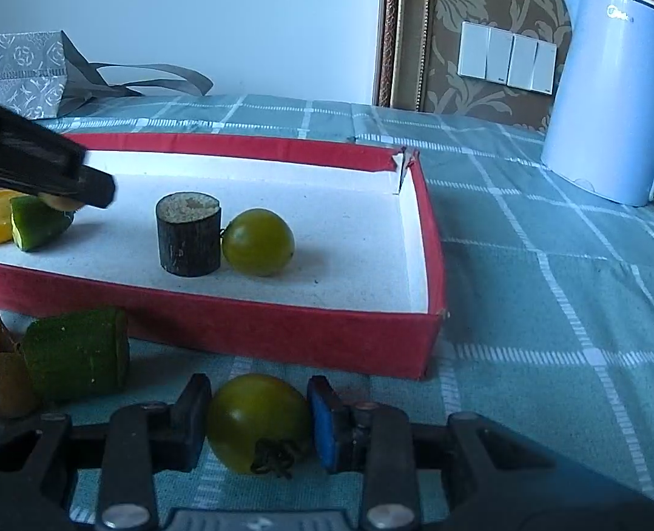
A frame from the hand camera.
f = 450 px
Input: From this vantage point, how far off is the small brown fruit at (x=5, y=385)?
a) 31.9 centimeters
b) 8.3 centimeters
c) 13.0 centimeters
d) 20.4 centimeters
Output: c
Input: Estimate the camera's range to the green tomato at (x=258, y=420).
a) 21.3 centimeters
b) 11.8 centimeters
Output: b
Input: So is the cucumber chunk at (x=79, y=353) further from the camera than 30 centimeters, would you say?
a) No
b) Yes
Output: a
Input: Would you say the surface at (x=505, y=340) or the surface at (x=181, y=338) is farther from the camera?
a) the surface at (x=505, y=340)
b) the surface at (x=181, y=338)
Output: a
